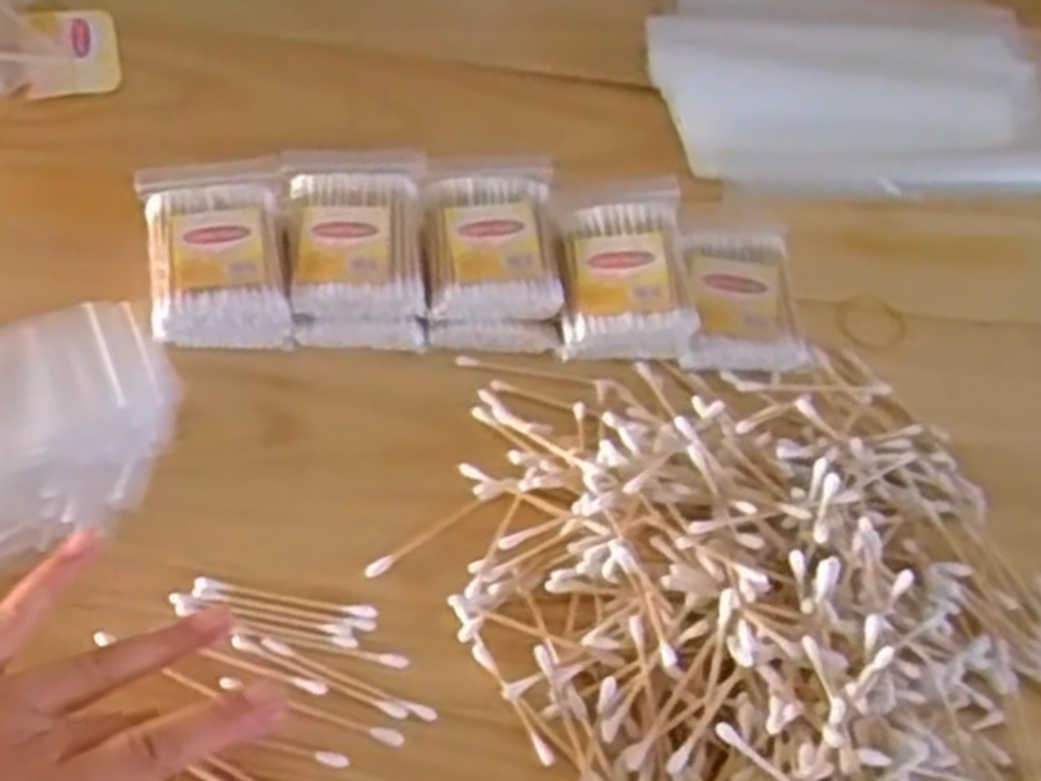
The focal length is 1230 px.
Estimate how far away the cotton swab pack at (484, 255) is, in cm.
56.5
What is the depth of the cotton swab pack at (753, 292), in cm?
55.8
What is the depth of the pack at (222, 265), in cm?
55.6
